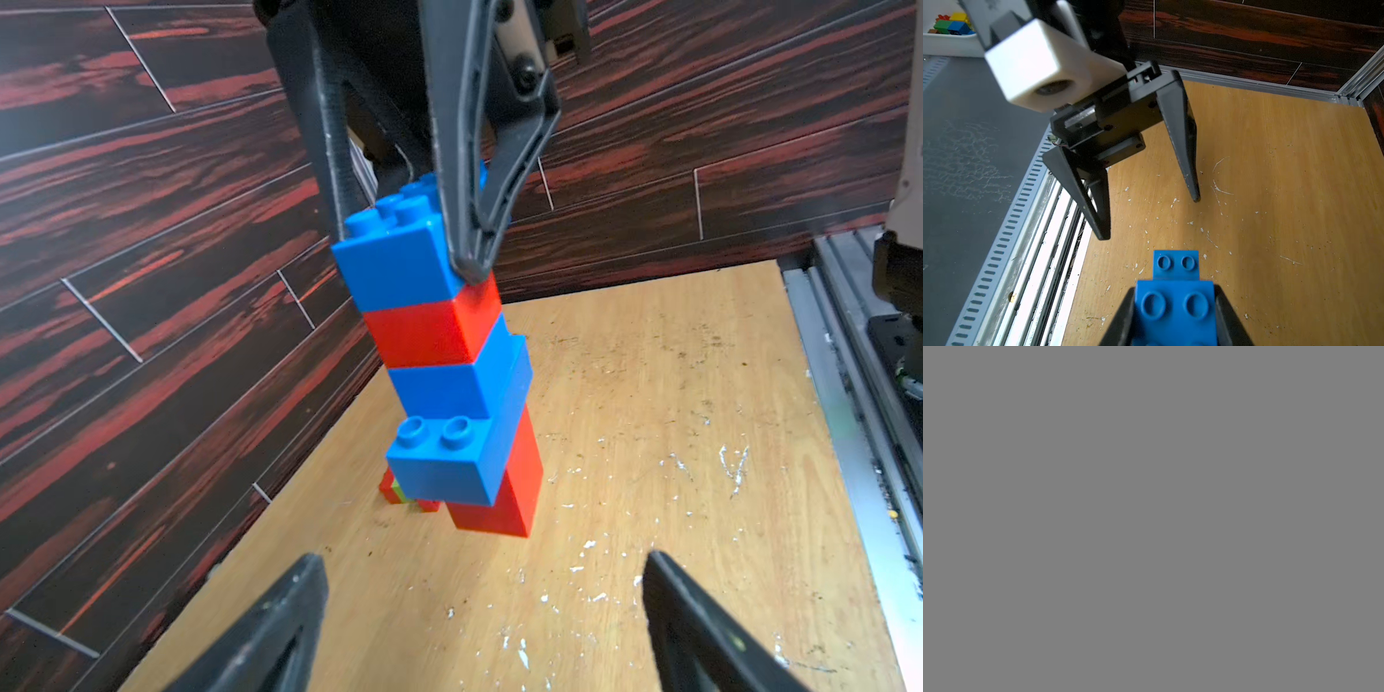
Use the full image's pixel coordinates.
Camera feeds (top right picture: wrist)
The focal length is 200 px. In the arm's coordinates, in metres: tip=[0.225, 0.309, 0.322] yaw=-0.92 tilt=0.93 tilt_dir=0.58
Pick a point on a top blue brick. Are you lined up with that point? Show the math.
Top blue brick: at (1175, 316)
Where the gripper would land if lowered vertically: (1169, 297)
Error right in the picture ≈ 0.000 m
Error up in the picture ≈ -0.005 m
Picture right, in the arm's axes = (cos(yaw), sin(yaw)) = (cos(-0.92), sin(-0.92)) = (0.606, -0.796)
Picture up, in the arm's axes = (-sin(yaw), cos(yaw)) = (0.796, 0.606)
Move = error right × picture right + error up × picture up = 0.000 × (0.606, -0.796) + (-0.005) × (0.796, 0.606) = (-0.004, -0.003) m
Goal = tip + move = (0.225, 0.309) + (-0.004, -0.003) = (0.221, 0.306) m
Distance to move = √((-0.004)² + (-0.003)²) = 0.005 m
Lined up (within 0.02 m)? 0.005 < 0.02, so yes
